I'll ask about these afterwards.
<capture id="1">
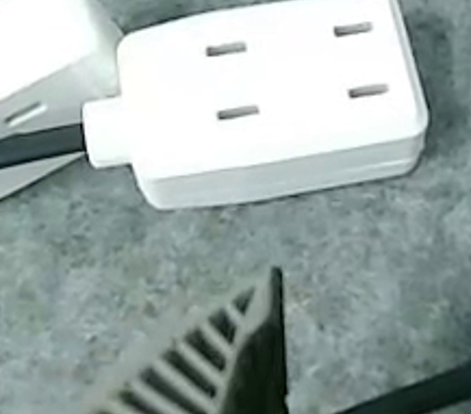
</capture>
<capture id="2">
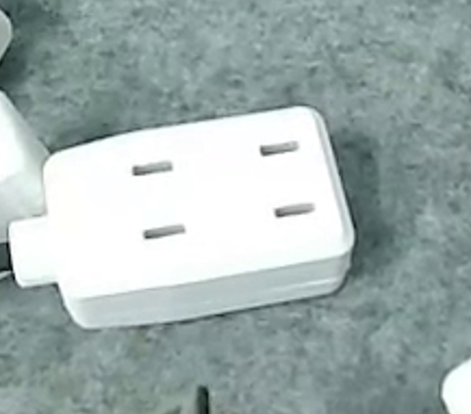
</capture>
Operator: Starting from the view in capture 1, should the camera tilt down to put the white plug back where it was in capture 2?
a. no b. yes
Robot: a.
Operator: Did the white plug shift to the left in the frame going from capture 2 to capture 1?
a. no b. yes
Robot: a.
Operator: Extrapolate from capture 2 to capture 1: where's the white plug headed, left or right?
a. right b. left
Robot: a.
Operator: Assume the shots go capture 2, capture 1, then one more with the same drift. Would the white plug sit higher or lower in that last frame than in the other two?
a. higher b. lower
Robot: a.
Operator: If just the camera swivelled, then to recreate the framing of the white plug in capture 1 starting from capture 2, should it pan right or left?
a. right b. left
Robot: b.
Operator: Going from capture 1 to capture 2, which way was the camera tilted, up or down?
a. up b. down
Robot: a.
